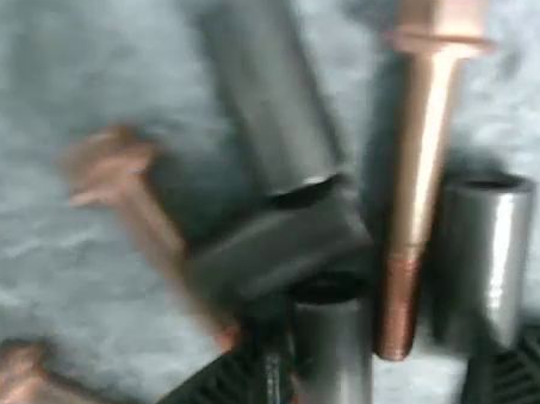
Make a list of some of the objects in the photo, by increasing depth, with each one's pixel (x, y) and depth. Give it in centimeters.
dark metal sleeve: [479, 250], 10.0 cm
copper flange bolt: [109, 168], 10.4 cm
dark metal sleeve: [274, 249], 10.6 cm

